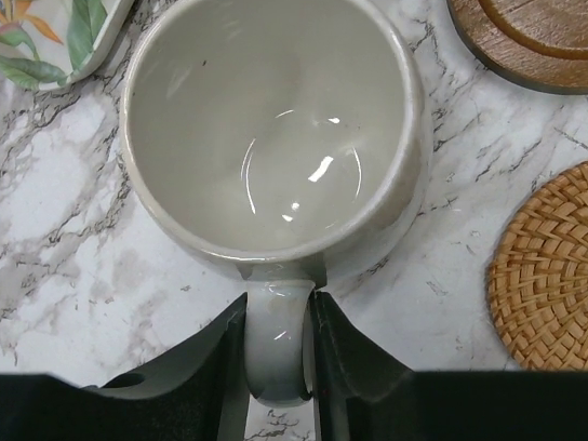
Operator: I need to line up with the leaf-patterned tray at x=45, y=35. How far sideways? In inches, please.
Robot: Looks like 5.5 in left.
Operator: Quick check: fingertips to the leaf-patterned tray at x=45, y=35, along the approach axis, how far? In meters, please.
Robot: It's 0.169 m.
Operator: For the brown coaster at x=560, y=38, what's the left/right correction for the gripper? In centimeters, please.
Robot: 10.5 cm right, more or less.
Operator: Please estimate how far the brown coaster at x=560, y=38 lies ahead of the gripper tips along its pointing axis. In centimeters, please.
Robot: Looks like 8.1 cm.
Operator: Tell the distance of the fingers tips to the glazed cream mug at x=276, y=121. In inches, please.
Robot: The glazed cream mug at x=276, y=121 is 2.7 in away.
